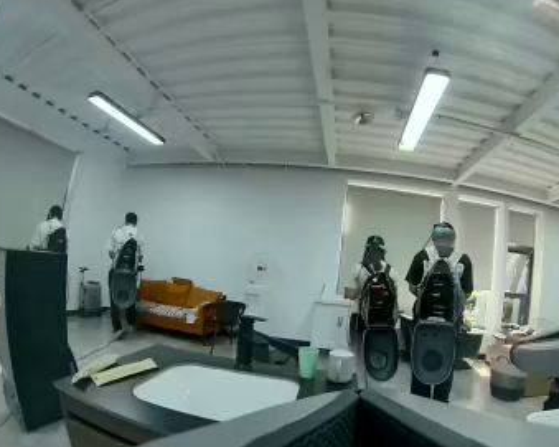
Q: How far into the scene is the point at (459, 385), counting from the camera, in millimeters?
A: About 1837 millimeters.
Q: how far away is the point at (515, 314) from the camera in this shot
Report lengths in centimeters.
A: About 282 centimeters from the camera.
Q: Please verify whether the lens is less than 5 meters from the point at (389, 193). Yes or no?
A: yes
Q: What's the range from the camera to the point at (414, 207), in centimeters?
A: I'd say 351 centimeters.
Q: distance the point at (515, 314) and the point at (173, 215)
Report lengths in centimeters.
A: 614 centimeters or so.
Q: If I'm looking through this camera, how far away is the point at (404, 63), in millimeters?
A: It's 1792 millimeters away.
